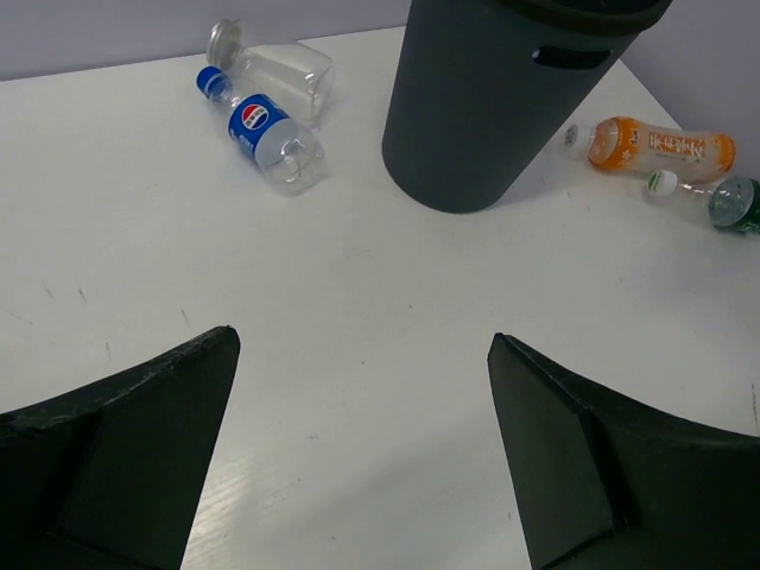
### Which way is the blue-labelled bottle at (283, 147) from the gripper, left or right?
From what I can see, left.

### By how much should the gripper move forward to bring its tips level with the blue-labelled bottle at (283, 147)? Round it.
Approximately 0.31 m.

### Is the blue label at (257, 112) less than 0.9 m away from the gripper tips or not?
yes

